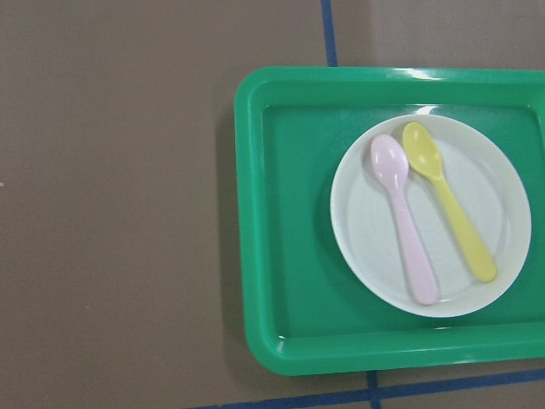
What's the distance to the surface at (419, 141) from the camera position?
1: 36.5cm
2: 58.9cm
3: 95.1cm
1
Let me know the depth of the surface at (163, 352).
1: 8.2cm
2: 32.8cm
3: 16.4cm
4: 65.7cm
2
Camera distance of the surface at (131, 155)?
1: 7.7cm
2: 35.1cm
3: 75.0cm
4: 16.5cm
2
Between the surface at (163, 352) and the surface at (310, 259), what's the distance?
1: 14.4cm
2: 25.3cm
3: 4.6cm
4: 8.2cm
1
At what distance from the camera does the surface at (310, 259) appear?
1: 75.1cm
2: 35.2cm
2
What distance separates the surface at (284, 352) from the surface at (419, 141)?
1: 184.4cm
2: 22.0cm
3: 90.7cm
4: 44.6cm
2
I need the actual distance from the surface at (404, 309) to the surface at (242, 171), not the on-screen one.
1: 12.8cm
2: 18.0cm
2
